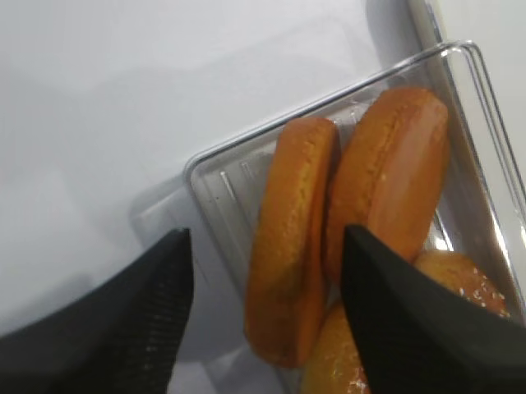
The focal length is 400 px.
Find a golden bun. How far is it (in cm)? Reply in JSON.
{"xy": [292, 247], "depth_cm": 12.0}
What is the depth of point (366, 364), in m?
0.102
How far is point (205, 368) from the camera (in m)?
0.210
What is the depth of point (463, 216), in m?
0.221
